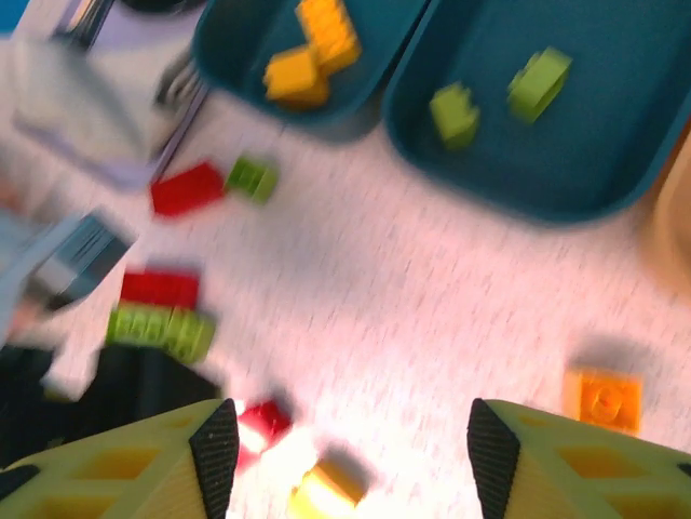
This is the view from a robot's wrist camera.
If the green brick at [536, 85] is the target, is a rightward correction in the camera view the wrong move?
no

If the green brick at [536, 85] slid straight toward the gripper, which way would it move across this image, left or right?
left

